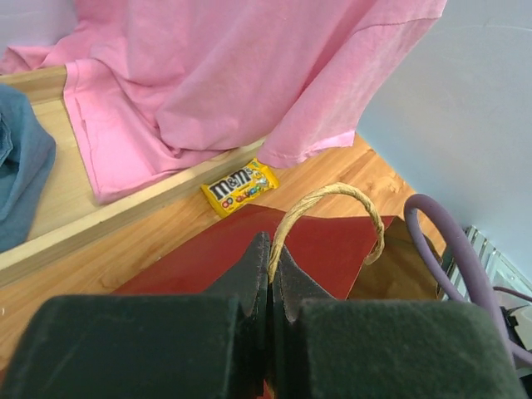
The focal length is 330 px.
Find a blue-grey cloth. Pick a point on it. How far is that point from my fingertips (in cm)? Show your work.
Where the fingertips would meet: at (269, 243), depth: about 14.9 cm
Blue-grey cloth: at (27, 145), depth: about 34.0 cm
Ahead = object depth - fingertip depth = 34.0 - 14.9 = 19.1 cm
Right of the fingertips: about -25.8 cm
Down from the fingertips: about -7.9 cm
Total distance = sqrt(ahead^2 + right^2 + down^2) = sqrt(19.1^2 + (-25.8)^2 + (-7.9)^2) = 33.1 cm
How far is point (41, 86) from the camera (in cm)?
43.9
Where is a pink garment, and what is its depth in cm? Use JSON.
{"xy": [258, 64], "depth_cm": 37.1}
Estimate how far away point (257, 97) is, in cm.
40.2
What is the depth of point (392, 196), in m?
0.69
